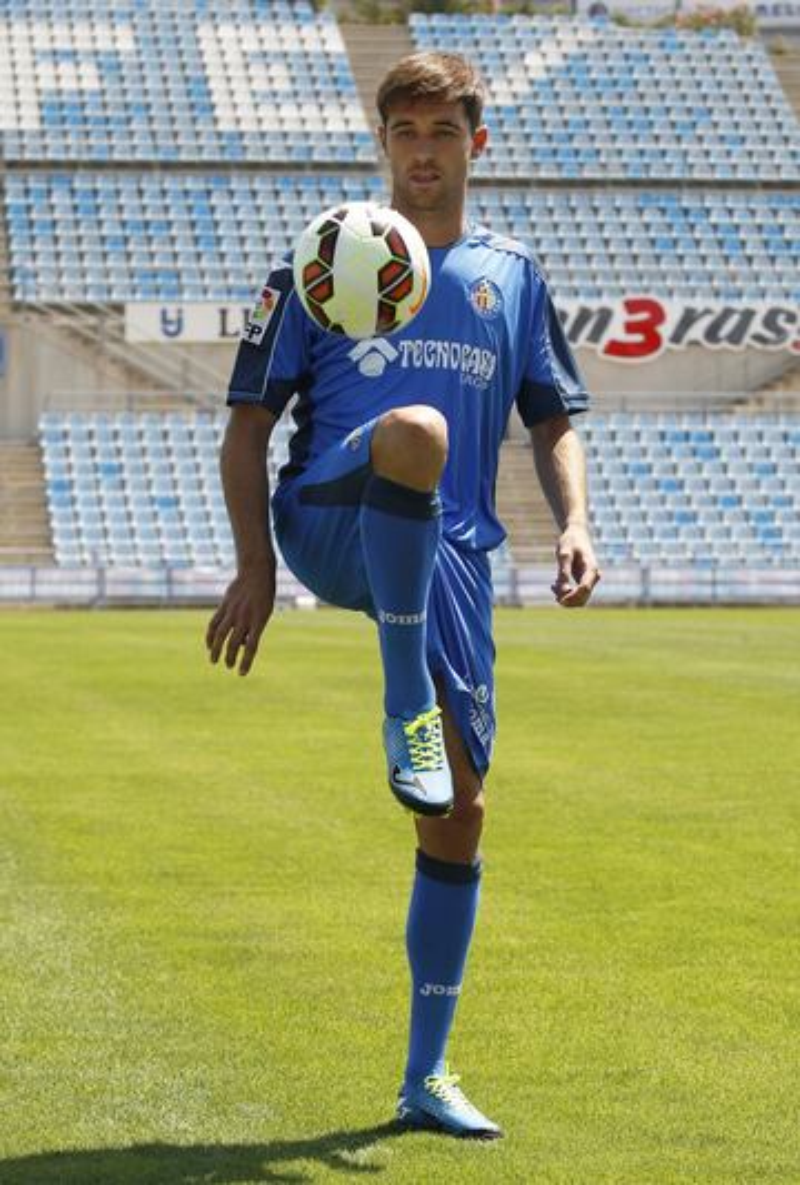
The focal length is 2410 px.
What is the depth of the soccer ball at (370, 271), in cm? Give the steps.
Edges: (361, 202), (361, 340)
Physical span ~ 29.9 cm
Span in the image = 340 - 202 = 138 px
Distance from the camera = focal length * physical span / span in the image = 2410 * 29.9 / 138 = 522.2 cm
